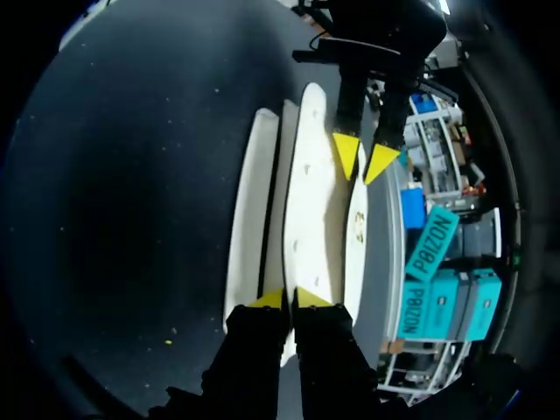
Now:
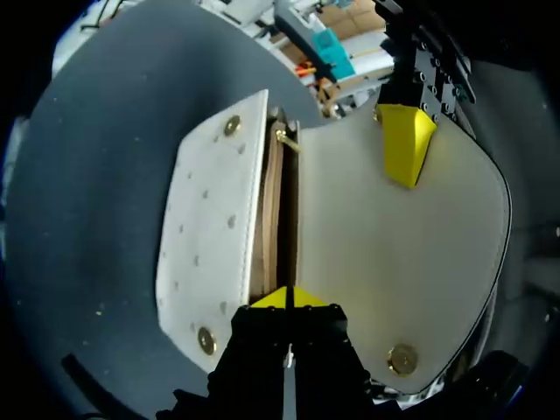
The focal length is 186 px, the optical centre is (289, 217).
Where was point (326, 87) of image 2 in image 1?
hidden
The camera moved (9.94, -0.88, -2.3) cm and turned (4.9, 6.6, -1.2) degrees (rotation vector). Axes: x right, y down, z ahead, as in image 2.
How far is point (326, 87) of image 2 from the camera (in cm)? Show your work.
In image 1: hidden, so can't triangulate
Depth ≈ 274.3 cm
